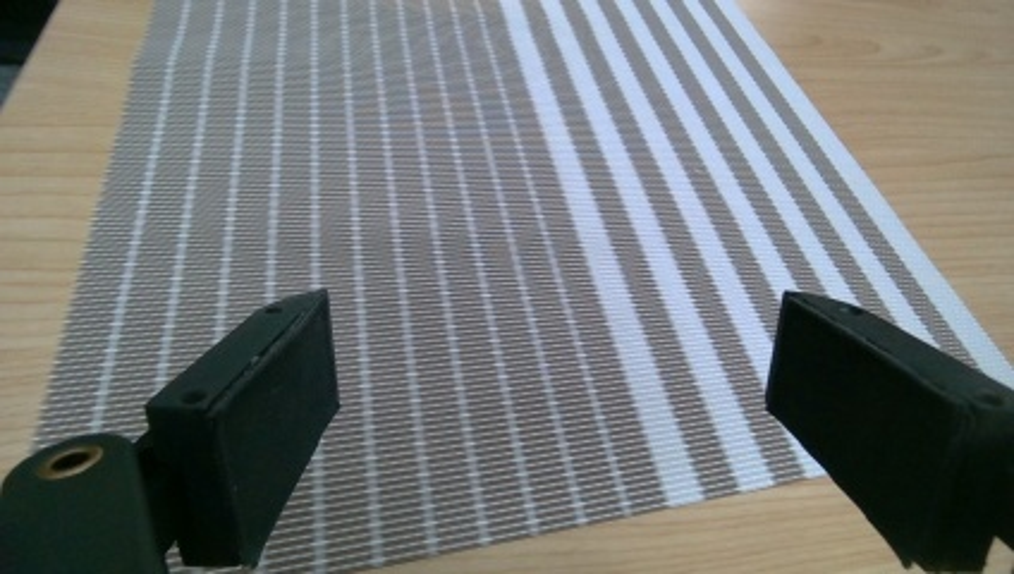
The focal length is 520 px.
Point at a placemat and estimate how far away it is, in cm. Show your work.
Location: (479, 240)
Edges: (77, 287), (953, 287)
Size in the image = 953 - 77 = 876 px
True size ≈ 30.5 cm
Distance = focal length * true size / size in the image = 520 * 30.5 / 876 = 18.1 cm
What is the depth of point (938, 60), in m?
0.315
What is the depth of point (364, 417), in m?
0.137
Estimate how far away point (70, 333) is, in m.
0.136
